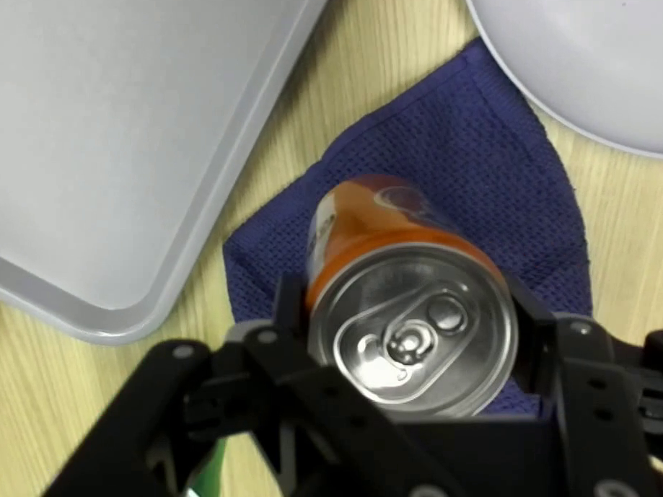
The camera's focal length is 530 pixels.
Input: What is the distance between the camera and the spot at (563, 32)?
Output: 26.9 cm.
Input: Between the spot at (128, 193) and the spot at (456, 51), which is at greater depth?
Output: The spot at (128, 193).
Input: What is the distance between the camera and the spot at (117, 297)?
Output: 35.3 cm.
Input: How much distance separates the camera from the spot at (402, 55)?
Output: 28.3 cm.
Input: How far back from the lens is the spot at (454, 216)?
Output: 26.3 cm.
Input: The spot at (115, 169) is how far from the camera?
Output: 31.6 cm.
